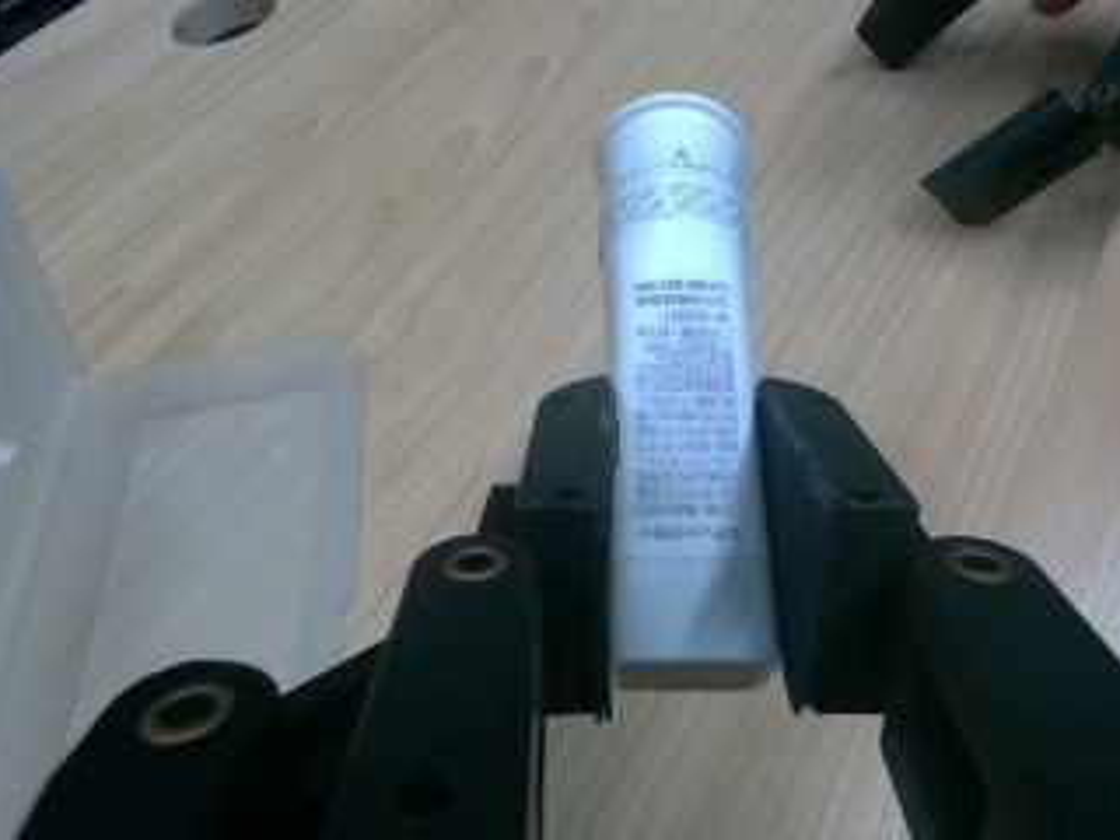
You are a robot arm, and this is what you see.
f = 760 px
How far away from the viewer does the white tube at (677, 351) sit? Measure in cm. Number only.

10.3

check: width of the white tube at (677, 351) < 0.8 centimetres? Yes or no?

no

